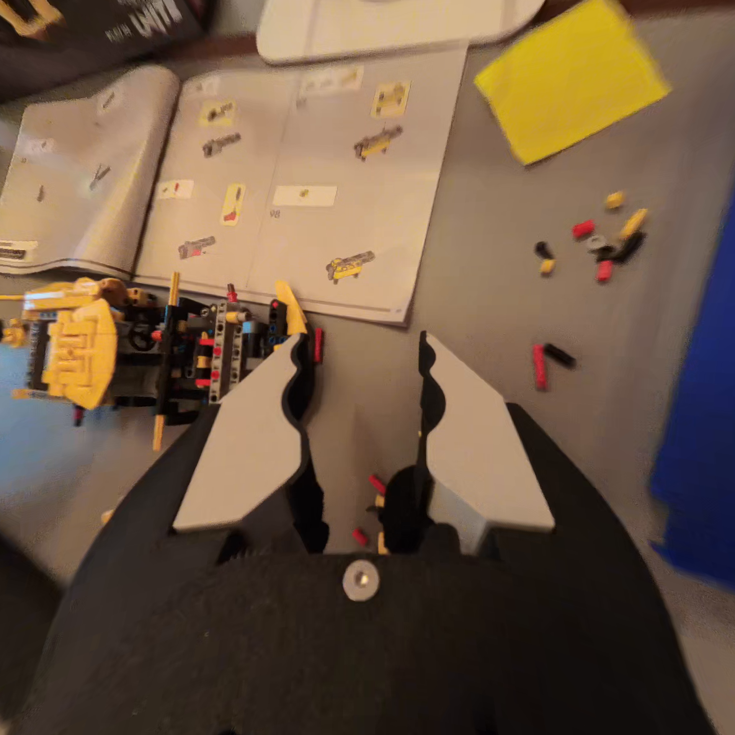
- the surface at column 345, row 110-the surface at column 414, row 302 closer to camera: the surface at column 414, row 302
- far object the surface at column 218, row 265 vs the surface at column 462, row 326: the surface at column 218, row 265
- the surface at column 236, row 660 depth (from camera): 4 centimeters
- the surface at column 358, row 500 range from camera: 20 centimeters
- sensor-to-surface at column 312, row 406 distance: 21 centimeters
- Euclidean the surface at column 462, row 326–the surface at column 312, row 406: 11 centimeters
